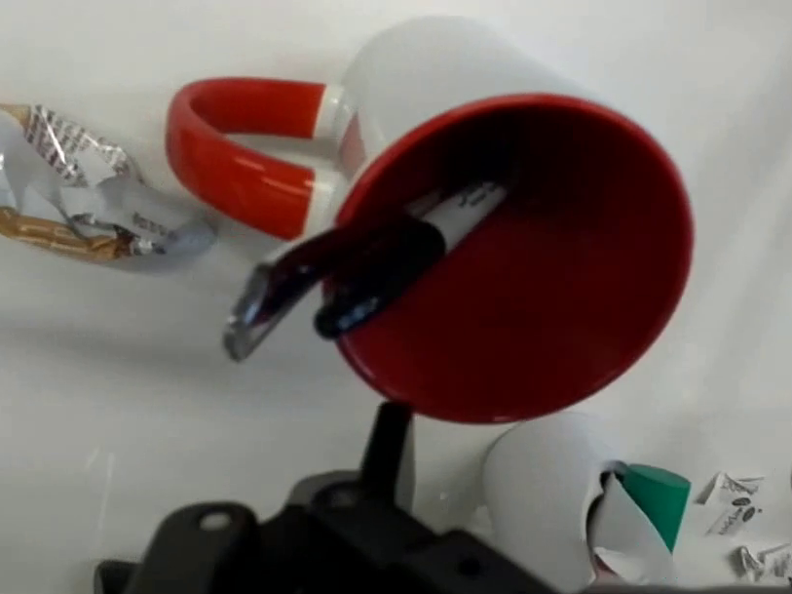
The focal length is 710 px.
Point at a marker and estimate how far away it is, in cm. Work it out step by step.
Position in the image: (422, 237)
Endpoints: (385, 231), (424, 274)
Apparent size = sqrt((424 - 385)^2 + (274 - 231)^2) = 58 px
Physical size: about 1.4 cm
Distance from the camera = focal length * physical size / apparent size = 710 * 1.4 / 58 = 17.1 cm
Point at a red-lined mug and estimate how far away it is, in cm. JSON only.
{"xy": [535, 313], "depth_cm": 21.2}
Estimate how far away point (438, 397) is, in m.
0.19
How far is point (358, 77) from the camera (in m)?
0.23
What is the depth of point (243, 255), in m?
0.27
